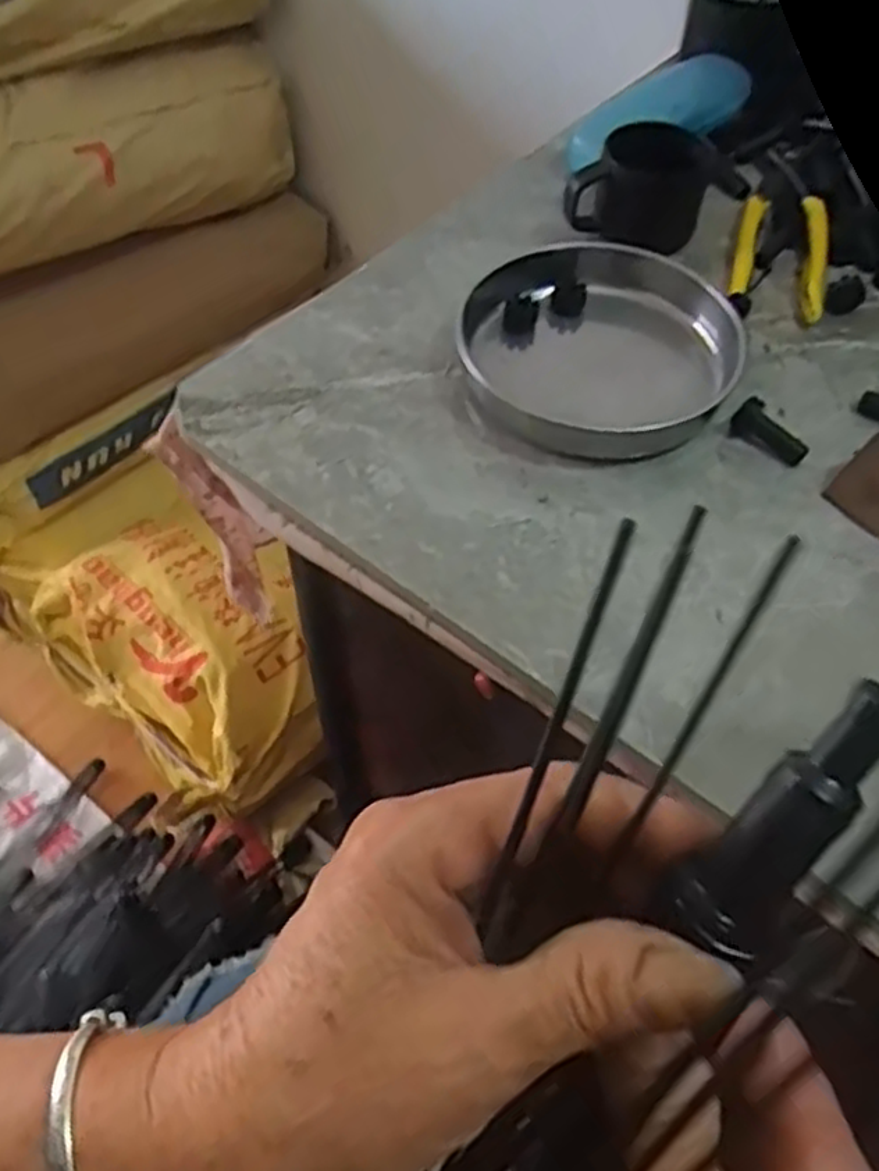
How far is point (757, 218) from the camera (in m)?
0.53
